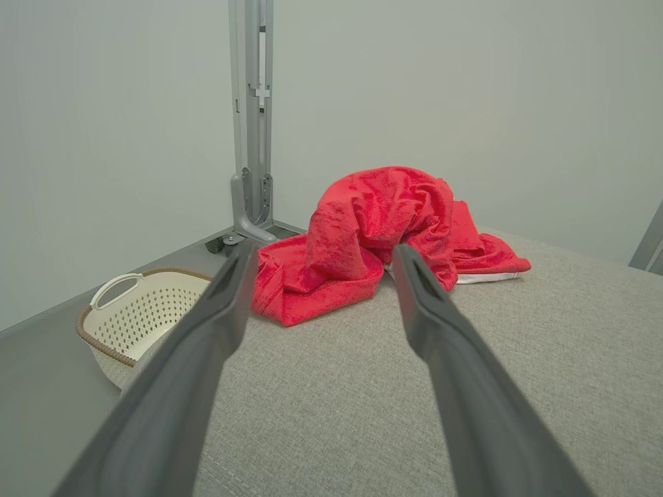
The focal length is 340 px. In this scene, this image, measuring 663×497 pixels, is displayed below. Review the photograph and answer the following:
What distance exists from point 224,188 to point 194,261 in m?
0.238

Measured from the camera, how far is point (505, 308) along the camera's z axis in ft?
1.140

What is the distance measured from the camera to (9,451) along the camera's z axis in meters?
0.501

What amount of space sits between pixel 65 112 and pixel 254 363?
63.0 centimetres

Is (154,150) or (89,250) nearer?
(89,250)

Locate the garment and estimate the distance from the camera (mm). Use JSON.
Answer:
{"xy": [369, 220], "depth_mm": 351}

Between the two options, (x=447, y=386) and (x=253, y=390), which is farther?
(x=253, y=390)

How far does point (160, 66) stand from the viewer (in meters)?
0.703

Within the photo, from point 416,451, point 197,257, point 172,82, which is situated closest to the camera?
point 416,451

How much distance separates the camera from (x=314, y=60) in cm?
87.4

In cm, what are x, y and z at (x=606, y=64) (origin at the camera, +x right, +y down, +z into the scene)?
(51.1, -34.3, 62.0)

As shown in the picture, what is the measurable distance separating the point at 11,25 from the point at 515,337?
82.2 centimetres

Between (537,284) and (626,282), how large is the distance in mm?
120

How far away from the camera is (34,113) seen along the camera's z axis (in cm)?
54.1

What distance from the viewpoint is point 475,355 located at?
0.235ft

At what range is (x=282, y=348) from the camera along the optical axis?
0.298m

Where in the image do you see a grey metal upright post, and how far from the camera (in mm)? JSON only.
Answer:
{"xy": [251, 137], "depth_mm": 1008}

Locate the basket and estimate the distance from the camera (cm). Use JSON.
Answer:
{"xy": [148, 310], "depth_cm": 72.2}

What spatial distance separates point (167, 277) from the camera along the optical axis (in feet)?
2.387

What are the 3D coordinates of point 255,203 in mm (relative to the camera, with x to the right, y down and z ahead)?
(-259, -154, 1127)
